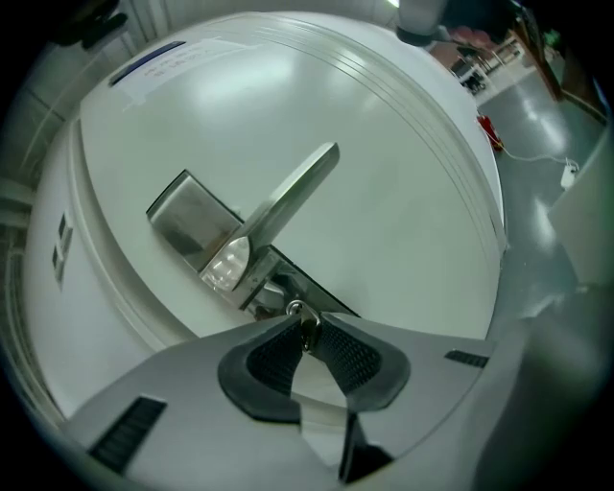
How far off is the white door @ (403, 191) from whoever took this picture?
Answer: I'd say 21.7 cm.
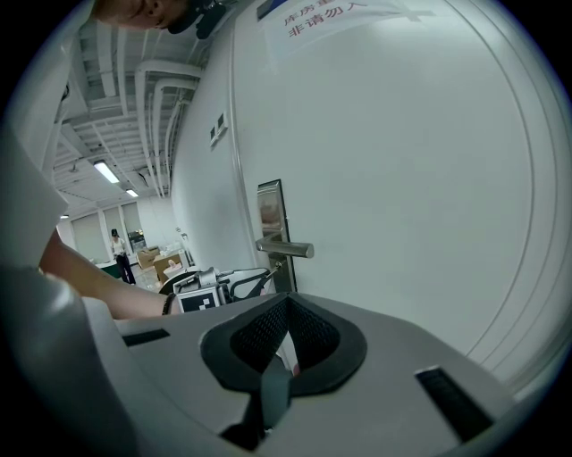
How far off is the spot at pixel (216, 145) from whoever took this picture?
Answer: I'd say 56.4 cm.
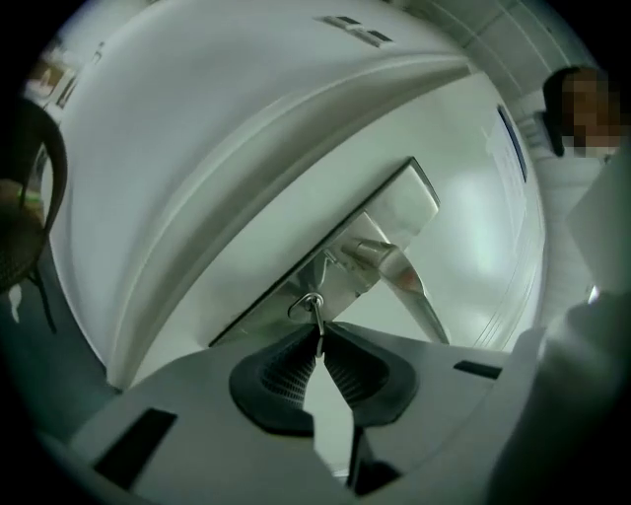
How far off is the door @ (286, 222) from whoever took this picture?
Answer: I'd say 13.0 cm.
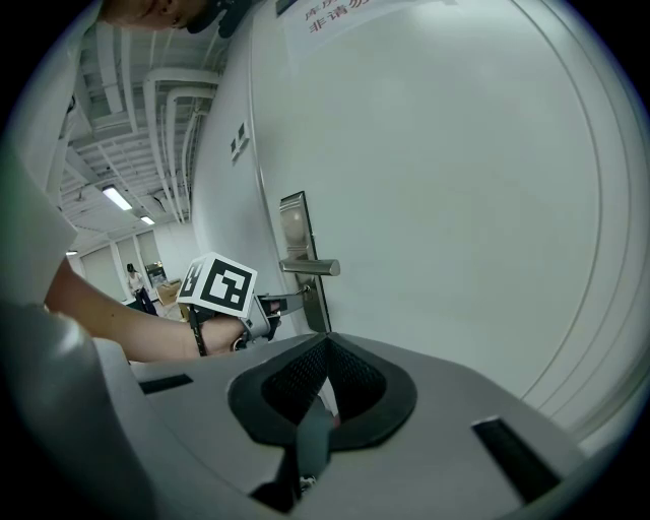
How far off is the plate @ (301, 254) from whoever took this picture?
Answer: I'd say 30.0 cm.
